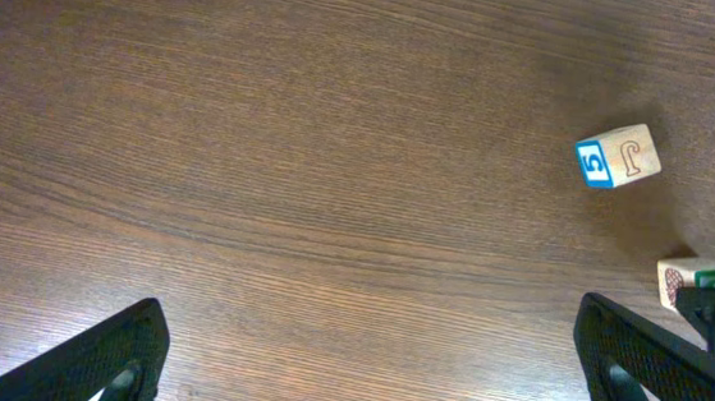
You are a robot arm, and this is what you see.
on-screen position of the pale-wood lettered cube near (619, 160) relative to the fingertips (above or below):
above
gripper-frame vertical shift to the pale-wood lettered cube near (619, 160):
down by 27 millimeters
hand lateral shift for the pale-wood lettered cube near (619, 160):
right by 143 millimeters
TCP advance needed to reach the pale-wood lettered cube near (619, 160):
148 millimeters
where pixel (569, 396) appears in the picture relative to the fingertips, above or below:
below
